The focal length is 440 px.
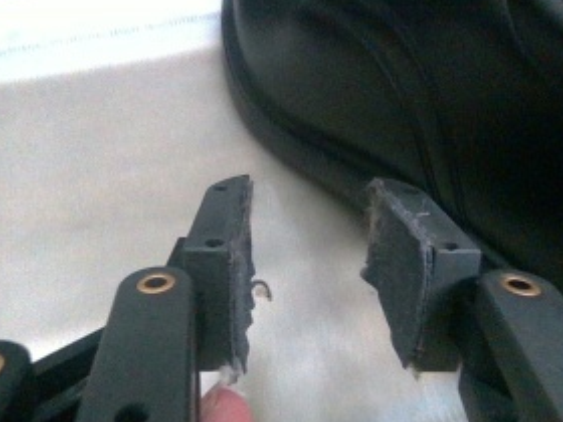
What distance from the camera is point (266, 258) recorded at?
144 mm

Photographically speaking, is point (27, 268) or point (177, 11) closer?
point (27, 268)

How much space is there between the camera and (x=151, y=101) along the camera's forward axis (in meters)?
0.189

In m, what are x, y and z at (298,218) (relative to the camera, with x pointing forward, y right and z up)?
(0.151, 0.006, -0.002)

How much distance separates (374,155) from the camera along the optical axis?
0.121 metres

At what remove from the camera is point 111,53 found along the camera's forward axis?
0.687 feet

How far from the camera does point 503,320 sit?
0.215 ft

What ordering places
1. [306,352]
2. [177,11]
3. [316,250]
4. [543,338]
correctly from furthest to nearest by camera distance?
1. [177,11]
2. [316,250]
3. [306,352]
4. [543,338]

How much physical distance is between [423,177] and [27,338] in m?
0.120

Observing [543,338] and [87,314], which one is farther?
[87,314]

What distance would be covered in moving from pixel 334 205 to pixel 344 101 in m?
0.042

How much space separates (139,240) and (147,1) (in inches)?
6.34

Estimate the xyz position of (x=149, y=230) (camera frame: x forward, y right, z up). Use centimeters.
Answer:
(14.8, -4.5, -0.6)

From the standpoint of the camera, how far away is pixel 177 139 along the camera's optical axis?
175 millimetres

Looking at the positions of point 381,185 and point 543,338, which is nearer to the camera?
point 543,338

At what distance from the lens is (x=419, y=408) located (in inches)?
3.97

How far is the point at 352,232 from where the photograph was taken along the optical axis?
146 millimetres

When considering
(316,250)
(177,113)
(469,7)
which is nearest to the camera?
(469,7)

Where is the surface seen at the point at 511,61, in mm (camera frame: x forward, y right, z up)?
(103, 55, 36)

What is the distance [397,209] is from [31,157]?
0.144 meters

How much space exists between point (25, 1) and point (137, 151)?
0.143 meters

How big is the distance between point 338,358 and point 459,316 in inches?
2.11

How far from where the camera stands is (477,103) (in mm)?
109
